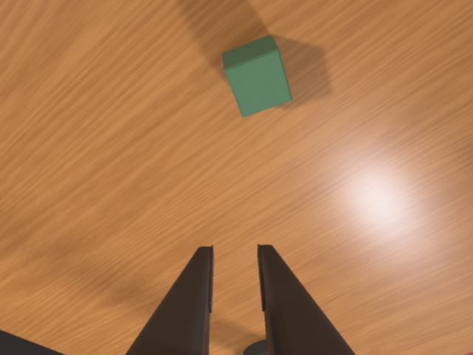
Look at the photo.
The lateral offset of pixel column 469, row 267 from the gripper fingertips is twenty-nine centimetres to the right.
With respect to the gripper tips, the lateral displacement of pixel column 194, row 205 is four centimetres to the left.
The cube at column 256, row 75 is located thirteen centimetres from the end effector's fingertips.
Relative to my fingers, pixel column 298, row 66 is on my right.
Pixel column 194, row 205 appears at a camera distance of thirty-two centimetres.
